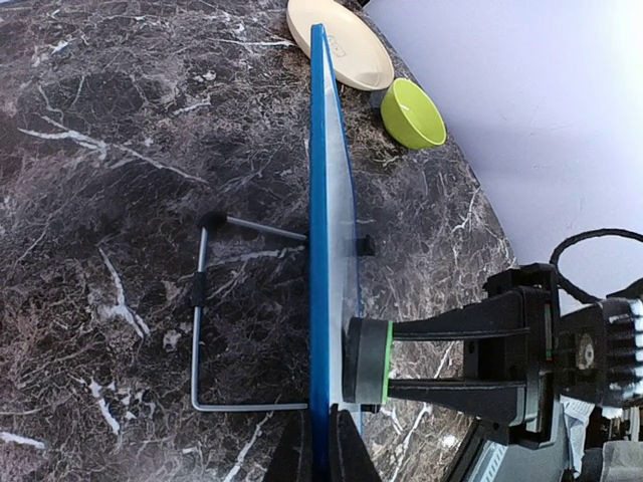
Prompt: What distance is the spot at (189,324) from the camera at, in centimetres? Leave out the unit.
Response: 23.7

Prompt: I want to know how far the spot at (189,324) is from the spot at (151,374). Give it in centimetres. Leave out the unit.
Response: 4.7

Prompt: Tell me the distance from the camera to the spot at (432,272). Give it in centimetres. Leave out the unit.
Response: 43.1

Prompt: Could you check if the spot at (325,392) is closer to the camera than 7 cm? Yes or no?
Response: No

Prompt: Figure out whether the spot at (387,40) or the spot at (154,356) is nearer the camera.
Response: spot at (154,356)

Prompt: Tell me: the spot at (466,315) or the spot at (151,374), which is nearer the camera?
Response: spot at (466,315)

